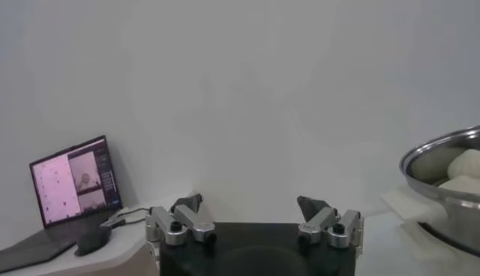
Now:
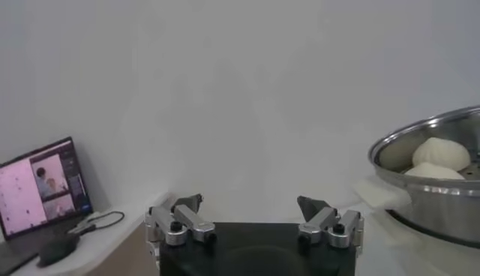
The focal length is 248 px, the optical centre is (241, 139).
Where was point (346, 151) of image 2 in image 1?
[374, 159]
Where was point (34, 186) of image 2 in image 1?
[70, 180]
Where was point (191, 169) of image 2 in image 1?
[216, 170]
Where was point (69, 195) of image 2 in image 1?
[101, 190]
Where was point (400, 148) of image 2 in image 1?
[434, 159]
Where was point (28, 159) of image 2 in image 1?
[66, 155]
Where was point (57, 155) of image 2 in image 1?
[91, 152]
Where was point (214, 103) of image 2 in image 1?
[240, 107]
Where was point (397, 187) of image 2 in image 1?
[431, 200]
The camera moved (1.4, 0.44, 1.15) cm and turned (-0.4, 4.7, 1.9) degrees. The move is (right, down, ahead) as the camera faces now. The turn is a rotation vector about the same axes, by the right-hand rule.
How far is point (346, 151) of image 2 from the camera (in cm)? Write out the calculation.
Same point in image 1: (374, 159)
Lens distortion: small
Without the rotation = (374, 159) rotated by (0.4, -4.7, -1.9) degrees = (349, 153)
Disparity in x = 349 - 346 = 3 px, too small to triangulate
Estimated depth: about 66.5 cm
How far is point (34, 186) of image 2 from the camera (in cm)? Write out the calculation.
Same point in image 1: (70, 180)
Lens distortion: small
Without the rotation = (70, 180) rotated by (0.4, -4.7, -1.9) degrees = (40, 187)
Disparity in x = 40 - 34 = 6 px, too small to triangulate
Estimated depth: about 81.0 cm
